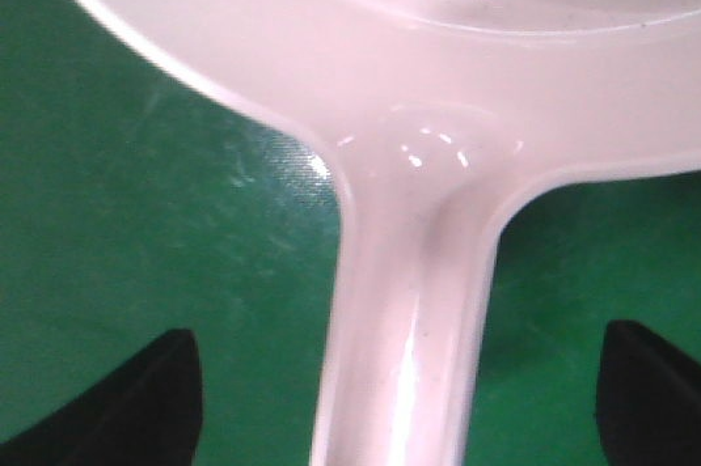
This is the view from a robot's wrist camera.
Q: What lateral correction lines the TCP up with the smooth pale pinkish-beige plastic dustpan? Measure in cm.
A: right: 1.5cm
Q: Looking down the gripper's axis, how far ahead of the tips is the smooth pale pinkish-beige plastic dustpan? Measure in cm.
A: 4.4cm
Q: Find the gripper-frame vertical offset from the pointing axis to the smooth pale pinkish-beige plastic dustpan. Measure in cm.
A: up: 4.8cm
